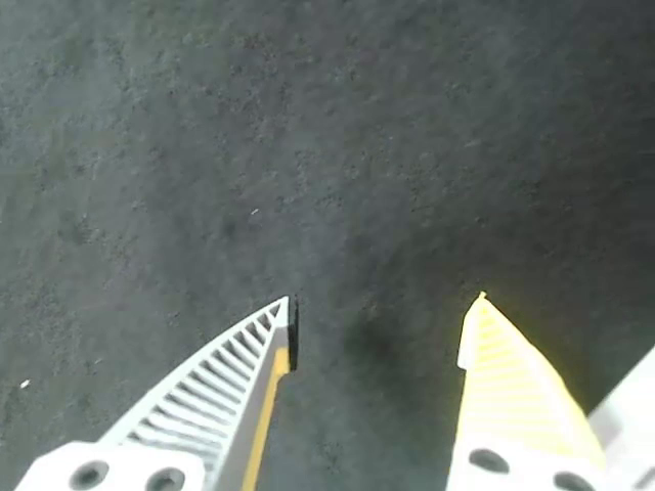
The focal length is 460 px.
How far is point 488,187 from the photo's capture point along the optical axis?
0.149 m

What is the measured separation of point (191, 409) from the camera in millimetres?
91

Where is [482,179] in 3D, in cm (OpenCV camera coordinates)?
(5.0, -2.1, 14.9)

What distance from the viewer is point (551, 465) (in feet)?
0.238

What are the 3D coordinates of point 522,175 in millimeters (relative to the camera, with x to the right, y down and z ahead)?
(61, -21, 145)

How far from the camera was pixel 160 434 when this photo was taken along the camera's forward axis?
84 mm

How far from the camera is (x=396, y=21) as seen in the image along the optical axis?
16.7cm

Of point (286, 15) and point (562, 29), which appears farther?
point (286, 15)

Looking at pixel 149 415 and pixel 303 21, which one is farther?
pixel 303 21

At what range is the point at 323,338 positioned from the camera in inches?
6.46

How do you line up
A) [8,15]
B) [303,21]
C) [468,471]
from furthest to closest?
[8,15] → [303,21] → [468,471]

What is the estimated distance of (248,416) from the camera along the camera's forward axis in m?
0.093

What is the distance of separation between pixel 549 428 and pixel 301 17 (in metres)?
0.163

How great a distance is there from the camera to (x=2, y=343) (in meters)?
0.220

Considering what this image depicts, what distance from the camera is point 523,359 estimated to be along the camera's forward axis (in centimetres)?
10.1

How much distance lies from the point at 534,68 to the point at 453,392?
10.6 centimetres

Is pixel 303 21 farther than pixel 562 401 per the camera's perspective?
Yes

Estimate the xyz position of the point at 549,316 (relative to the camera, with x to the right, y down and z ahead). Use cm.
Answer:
(6.6, 2.2, 13.9)

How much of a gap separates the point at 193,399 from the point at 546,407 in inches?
2.69

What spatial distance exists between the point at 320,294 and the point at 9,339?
0.521 ft

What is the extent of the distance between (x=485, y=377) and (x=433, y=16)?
0.125 metres

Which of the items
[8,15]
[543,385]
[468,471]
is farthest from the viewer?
[8,15]

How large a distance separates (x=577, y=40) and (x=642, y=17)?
0.019 meters
